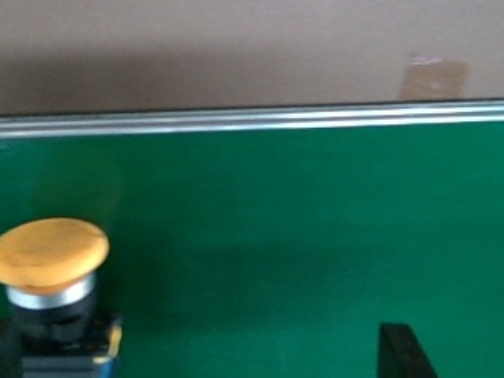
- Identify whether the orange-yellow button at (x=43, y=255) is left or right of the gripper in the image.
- I'd say left.
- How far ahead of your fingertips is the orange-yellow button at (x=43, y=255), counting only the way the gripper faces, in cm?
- That'd be 4.1 centimetres.
